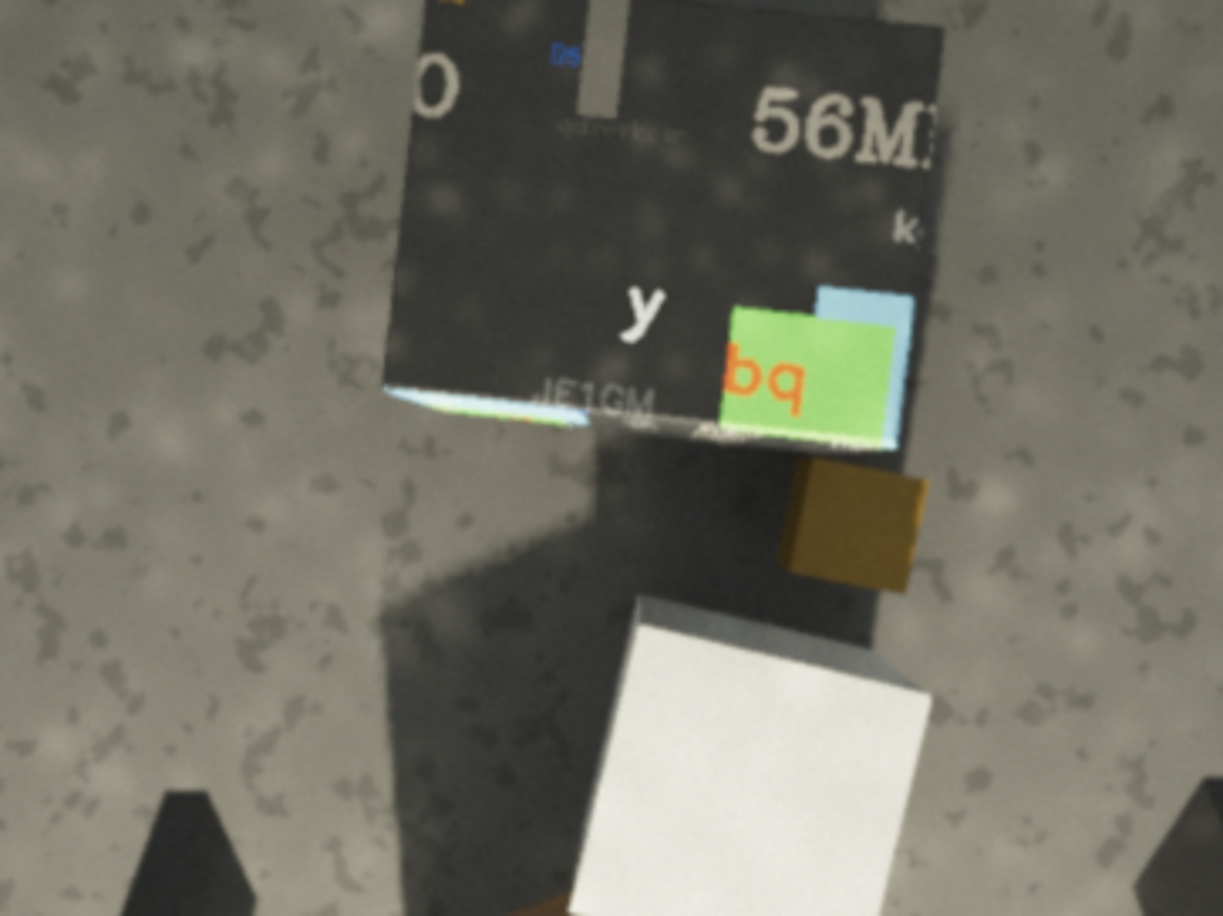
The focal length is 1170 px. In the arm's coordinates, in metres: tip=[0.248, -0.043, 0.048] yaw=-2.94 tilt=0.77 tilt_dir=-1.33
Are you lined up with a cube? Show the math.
Cube: pixel (854, 523)
Spot straight below the gripper: (674, 686)
Error right in the image ≈ 0.038 m
Error up in the image ≈ 0.028 m
Image right, in the arm's axes = (cos(yaw), sin(yaw)) = (cos(-2.94), sin(-2.94)) = (-0.980, -0.200)
Image up, in the arm's axes = (-sin(yaw), cos(yaw)) = (0.200, -0.980)
Move = error right × image right + error up × image up = 0.038 × (-0.980, -0.200) + 0.028 × (0.200, -0.980) = (-0.032, -0.035) m
New position = tip + move = (0.248, -0.043) + (-0.032, -0.035) = (0.216, -0.078) m
Length of the move = √((-0.032)² + (-0.035)²) = 0.047 m
Lined up (within 0.02 m)? 0.047 ≥ 0.02, so no
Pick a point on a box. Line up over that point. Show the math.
Box: pixel (662, 217)
Spot straight below the gripper: (674, 686)
Error right in the image ≈ -0.002 m
Error up in the image ≈ 0.081 m
Image right, in the arm's axes = (cos(yaw), sin(yaw)) = (cos(-2.94), sin(-2.94)) = (-0.980, -0.200)
Image up, in the arm's axes = (-sin(yaw), cos(yaw)) = (0.200, -0.980)
Move = error right × image right + error up × image up = -0.002 × (-0.980, -0.200) + 0.081 × (0.200, -0.980) = (0.018, -0.079) m
New position = tip + move = (0.248, -0.043) + (0.018, -0.079) = (0.266, -0.122) m
Length of the move = √(0.018² + (-0.079)²) = 0.081 m
Lined up to begin with (within 0.02 m)? 0.081 ≥ 0.02, so no
